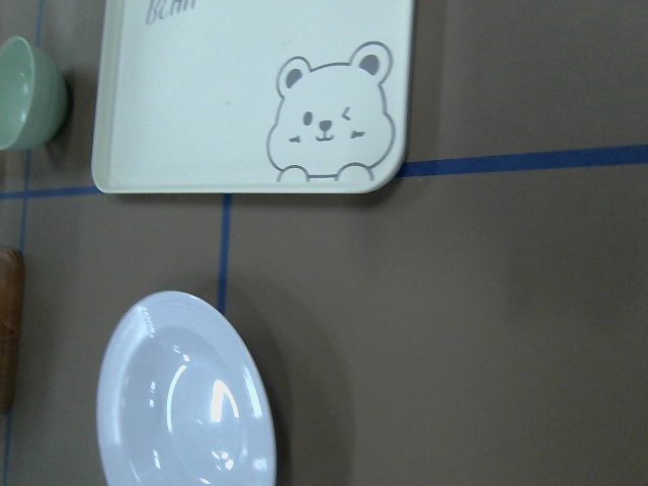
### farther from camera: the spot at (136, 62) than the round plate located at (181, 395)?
yes

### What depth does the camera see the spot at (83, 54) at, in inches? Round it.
21 in

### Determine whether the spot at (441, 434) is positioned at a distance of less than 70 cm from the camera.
yes

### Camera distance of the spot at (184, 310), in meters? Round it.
0.36 m

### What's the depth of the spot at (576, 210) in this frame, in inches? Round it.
10 in

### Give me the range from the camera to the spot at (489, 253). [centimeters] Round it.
28 cm

